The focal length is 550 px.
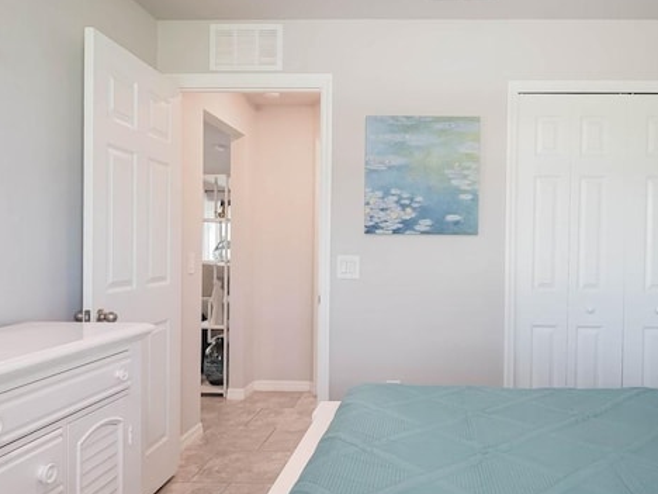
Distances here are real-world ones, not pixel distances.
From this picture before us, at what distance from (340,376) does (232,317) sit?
164cm

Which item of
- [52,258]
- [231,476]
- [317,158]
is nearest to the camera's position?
[52,258]

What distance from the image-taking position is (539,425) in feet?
5.32

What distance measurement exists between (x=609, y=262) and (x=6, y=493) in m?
3.03

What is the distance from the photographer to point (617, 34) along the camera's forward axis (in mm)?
3130

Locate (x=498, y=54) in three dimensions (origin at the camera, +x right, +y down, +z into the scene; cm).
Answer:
(96, -109, 315)

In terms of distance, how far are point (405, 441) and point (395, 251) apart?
1775 millimetres

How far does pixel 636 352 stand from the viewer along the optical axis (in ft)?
10.4

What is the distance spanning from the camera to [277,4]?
2.91 meters

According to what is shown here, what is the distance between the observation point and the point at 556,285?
3.17 metres

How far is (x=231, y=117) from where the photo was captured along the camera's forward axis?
4192 mm

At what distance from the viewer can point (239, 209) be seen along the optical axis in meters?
4.59

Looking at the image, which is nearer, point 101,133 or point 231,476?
point 101,133

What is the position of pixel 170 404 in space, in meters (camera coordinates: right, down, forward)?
(-0.87, 0.87, 3.03)

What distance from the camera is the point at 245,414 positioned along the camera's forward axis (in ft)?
13.9

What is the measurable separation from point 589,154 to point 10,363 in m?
3.00

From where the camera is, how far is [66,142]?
91.8 inches

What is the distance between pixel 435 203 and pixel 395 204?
22 cm

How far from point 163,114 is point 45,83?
0.79 meters

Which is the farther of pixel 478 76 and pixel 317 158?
pixel 317 158

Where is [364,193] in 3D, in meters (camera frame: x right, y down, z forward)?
(0.20, -0.31, 3.16)

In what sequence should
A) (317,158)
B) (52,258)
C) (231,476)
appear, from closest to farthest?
(52,258) → (231,476) → (317,158)

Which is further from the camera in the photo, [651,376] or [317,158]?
[317,158]
